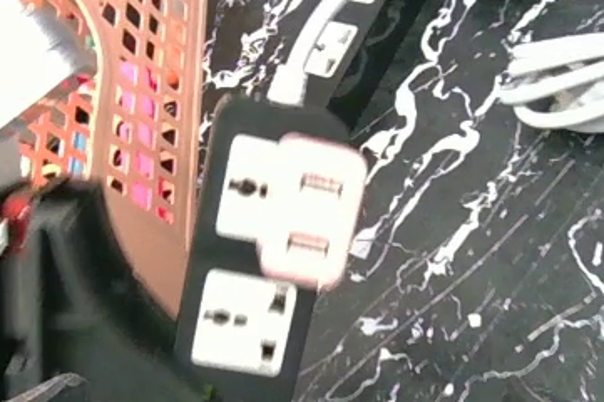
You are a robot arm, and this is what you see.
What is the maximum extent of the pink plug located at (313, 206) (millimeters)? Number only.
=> 44
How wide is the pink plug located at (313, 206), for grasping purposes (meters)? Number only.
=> 0.026
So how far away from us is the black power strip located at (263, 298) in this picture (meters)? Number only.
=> 0.258
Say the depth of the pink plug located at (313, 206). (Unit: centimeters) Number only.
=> 22.2
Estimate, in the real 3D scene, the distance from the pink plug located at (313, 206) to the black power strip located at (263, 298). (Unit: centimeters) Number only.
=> 4.9
